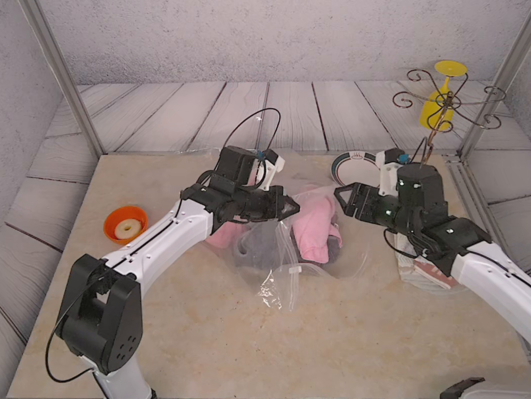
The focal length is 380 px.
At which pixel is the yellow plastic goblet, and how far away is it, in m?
(438, 112), 0.899 m
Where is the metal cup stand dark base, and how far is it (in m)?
(449, 102), 0.903 m
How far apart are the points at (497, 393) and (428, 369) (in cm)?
25.1
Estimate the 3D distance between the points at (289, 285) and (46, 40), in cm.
83.1
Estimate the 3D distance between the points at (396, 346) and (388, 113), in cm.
66.0
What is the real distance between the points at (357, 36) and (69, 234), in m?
0.929
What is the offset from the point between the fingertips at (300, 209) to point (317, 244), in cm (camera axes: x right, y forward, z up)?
4.3, 4.5, -8.2
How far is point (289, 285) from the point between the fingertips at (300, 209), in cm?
16.2
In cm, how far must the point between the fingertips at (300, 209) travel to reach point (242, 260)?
18.0
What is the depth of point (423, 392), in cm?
79.8
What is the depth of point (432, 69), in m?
0.966
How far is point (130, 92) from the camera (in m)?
1.110
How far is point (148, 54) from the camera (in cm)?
101.7
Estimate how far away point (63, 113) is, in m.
1.076
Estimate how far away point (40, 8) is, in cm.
90.6
